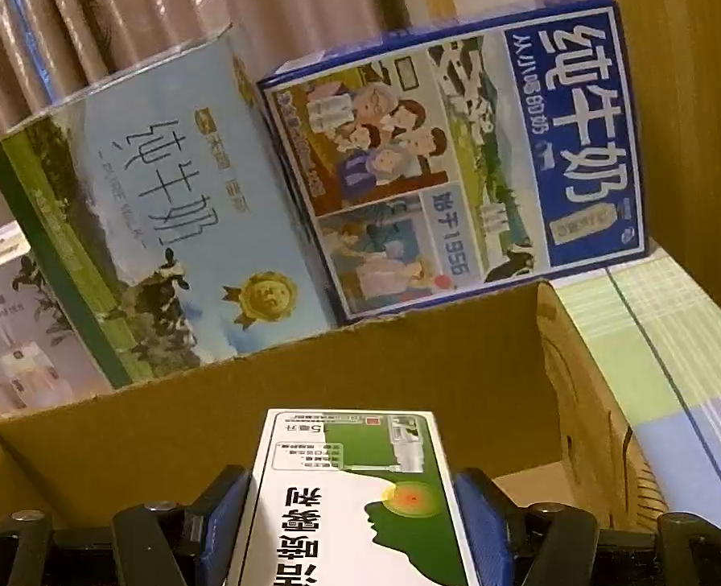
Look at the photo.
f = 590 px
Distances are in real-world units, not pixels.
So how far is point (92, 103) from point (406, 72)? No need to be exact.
224 millimetres
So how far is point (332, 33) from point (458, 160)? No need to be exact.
937 millimetres
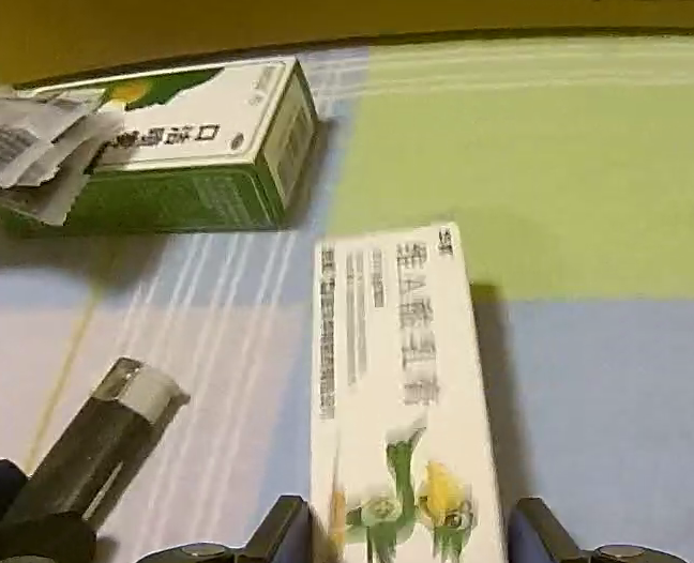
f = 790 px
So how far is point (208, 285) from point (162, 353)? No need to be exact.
27 millimetres
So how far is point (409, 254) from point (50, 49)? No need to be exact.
246 millimetres
